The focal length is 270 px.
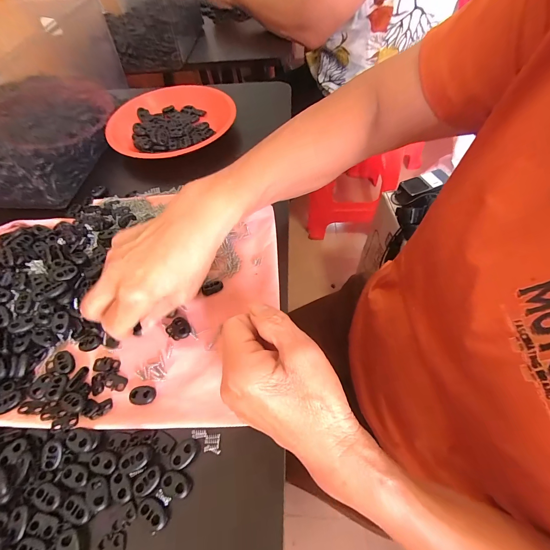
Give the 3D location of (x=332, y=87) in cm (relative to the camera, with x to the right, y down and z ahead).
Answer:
(16.0, -52.3, 76.7)

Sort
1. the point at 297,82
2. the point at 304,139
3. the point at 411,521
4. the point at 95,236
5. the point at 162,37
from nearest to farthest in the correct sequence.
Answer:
the point at 411,521
the point at 304,139
the point at 95,236
the point at 162,37
the point at 297,82

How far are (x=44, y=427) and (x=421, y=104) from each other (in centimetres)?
42.7

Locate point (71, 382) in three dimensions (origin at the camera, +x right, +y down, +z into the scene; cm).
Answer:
(-17.2, 9.1, 23.2)

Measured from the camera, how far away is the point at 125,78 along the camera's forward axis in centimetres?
56.7

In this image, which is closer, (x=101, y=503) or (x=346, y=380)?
(x=101, y=503)

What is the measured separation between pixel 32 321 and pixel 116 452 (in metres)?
0.145

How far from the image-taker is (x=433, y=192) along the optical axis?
67.9cm

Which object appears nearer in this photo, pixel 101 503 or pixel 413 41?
pixel 101 503

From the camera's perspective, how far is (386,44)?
63.9 centimetres

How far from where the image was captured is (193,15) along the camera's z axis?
2.134 ft

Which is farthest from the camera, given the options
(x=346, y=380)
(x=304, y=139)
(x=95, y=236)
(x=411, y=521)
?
(x=346, y=380)

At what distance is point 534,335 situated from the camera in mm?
173

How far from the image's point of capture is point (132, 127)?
1.467ft

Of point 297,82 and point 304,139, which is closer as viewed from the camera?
point 304,139

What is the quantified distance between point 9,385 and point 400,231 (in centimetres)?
71.8

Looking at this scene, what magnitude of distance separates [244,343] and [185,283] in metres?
0.079

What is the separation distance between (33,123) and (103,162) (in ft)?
0.286

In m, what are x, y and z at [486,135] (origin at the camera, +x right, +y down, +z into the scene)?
(0.172, -0.114, 0.223)

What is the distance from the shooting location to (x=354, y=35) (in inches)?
25.95

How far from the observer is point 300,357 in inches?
6.59

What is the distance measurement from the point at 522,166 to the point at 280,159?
178mm

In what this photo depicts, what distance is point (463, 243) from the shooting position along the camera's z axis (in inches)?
8.62
